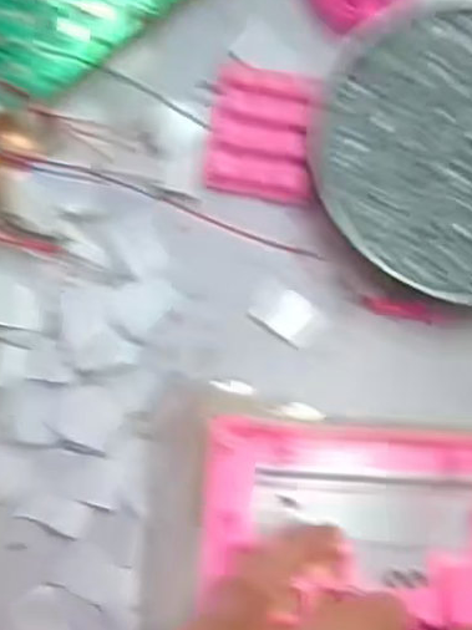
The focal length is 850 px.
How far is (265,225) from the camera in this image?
38.1 cm

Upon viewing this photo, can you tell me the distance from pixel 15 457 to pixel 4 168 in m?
0.125

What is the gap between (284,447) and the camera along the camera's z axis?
0.336 metres

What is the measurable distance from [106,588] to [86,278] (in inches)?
5.28

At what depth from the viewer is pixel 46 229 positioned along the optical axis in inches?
14.70

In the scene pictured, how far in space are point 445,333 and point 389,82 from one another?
11.3cm

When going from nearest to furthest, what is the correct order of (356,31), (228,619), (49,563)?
(228,619) < (49,563) < (356,31)

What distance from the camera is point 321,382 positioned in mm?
378

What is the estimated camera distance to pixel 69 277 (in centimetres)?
37.1

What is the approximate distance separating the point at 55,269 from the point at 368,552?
179 millimetres

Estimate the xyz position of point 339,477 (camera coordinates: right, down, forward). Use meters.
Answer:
(0.042, 0.066, 0.336)

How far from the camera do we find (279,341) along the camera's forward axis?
377 millimetres

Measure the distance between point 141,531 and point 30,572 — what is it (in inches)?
1.99

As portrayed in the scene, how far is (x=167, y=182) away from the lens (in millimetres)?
385

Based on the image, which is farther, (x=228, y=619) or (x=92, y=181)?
(x=92, y=181)

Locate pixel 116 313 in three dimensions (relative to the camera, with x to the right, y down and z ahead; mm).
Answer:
(-52, 0, 370)

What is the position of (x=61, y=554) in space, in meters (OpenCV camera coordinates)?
(-0.075, 0.102, 0.351)

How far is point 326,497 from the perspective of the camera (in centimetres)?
33.4

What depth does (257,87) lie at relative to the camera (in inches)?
15.35

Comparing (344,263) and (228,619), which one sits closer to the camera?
(228,619)

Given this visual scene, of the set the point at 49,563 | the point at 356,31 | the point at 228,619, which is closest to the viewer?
the point at 228,619

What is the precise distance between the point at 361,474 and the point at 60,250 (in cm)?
16.1

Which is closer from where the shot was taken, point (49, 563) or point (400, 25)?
point (49, 563)
